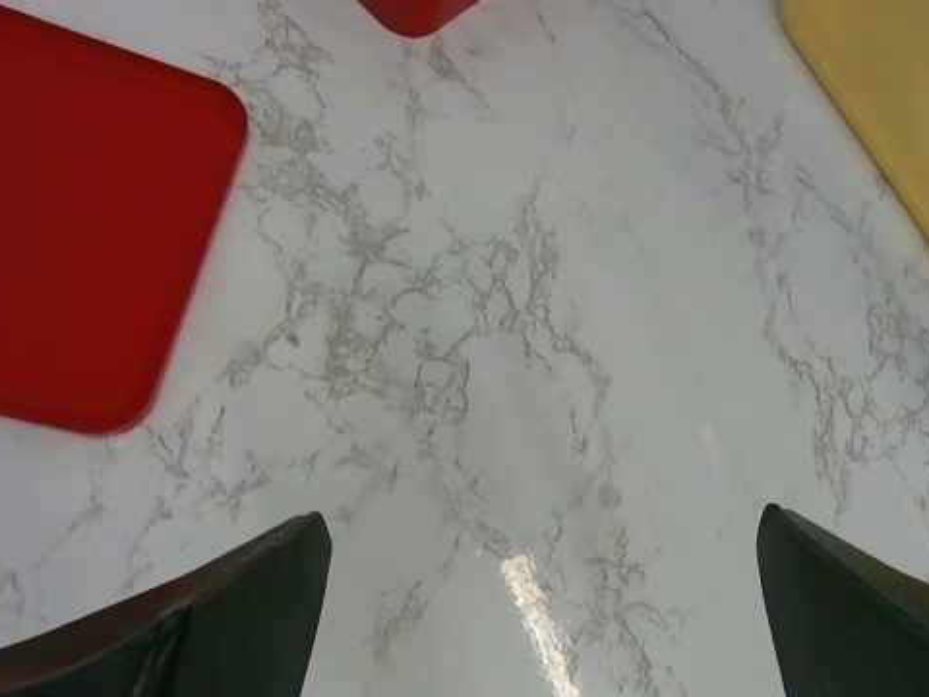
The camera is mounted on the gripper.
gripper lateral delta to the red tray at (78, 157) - Left by 21.7 centimeters
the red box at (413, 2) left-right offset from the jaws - Left by 6.8 centimeters
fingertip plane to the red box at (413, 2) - 34.5 centimeters
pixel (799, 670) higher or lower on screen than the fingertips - Lower
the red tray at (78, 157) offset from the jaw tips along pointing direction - 24.4 centimeters
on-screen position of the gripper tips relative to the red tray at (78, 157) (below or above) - Below
